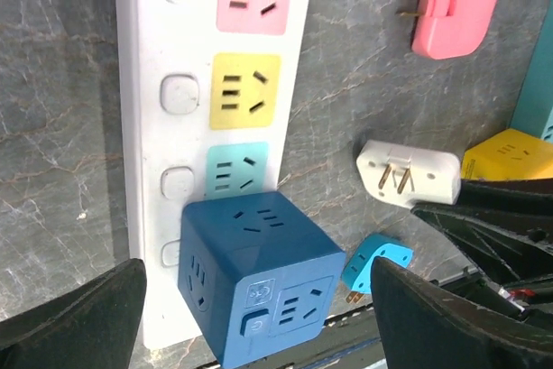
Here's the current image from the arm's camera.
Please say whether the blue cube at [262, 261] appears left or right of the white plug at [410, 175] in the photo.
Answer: Left.
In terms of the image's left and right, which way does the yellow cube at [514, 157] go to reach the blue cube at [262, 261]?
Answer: Left.
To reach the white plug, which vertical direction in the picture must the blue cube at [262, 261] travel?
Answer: Up.
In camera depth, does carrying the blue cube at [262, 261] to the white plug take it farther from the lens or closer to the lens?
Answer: Farther.
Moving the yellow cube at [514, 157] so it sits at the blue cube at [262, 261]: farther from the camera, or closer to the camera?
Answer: Closer.
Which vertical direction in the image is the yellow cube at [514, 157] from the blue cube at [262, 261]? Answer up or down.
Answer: Up.
